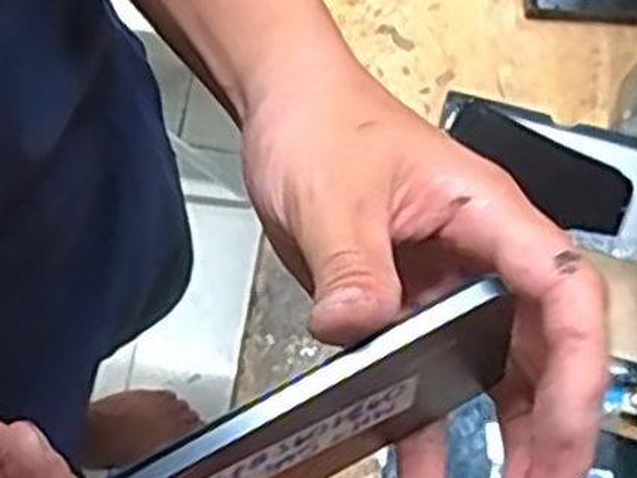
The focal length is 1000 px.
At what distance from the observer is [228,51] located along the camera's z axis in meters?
0.344

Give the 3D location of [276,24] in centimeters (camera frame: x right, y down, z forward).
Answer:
(-1.4, -7.0, 33.3)

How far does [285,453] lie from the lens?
0.275 meters

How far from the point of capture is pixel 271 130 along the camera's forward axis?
30.6 centimetres

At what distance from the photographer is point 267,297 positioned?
27.81 inches

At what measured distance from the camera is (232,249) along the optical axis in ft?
4.574

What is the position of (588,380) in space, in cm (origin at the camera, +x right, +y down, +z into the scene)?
(6.6, 3.5, 24.7)

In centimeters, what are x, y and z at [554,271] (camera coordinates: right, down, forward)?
(6.2, 0.9, 26.9)

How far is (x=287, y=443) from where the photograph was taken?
0.892 feet

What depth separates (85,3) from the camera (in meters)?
0.495

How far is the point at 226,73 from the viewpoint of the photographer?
1.137ft

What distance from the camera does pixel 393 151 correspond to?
11.60 inches
